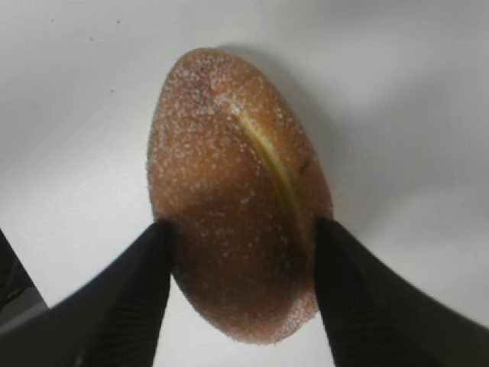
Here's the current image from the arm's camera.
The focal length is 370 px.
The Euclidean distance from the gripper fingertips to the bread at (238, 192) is 0.8 inches.
